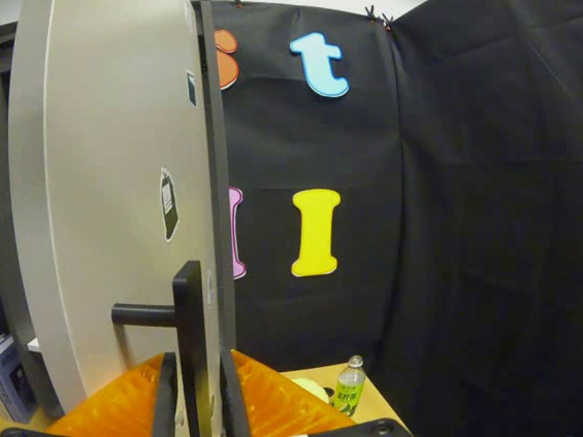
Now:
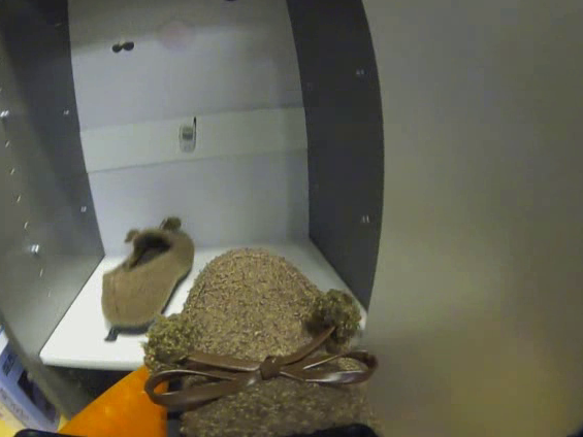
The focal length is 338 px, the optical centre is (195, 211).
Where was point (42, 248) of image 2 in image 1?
hidden
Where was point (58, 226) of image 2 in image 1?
hidden
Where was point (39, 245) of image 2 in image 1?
hidden
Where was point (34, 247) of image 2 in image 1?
hidden
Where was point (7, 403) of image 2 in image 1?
out of view
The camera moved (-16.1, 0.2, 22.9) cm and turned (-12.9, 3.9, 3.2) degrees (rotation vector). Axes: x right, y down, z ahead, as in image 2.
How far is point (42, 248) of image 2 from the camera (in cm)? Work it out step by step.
In image 1: hidden, so can't triangulate
Estimated depth ≈ 35.8 cm
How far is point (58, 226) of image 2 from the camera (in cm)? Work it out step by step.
In image 1: hidden, so can't triangulate
Estimated depth ≈ 40.8 cm
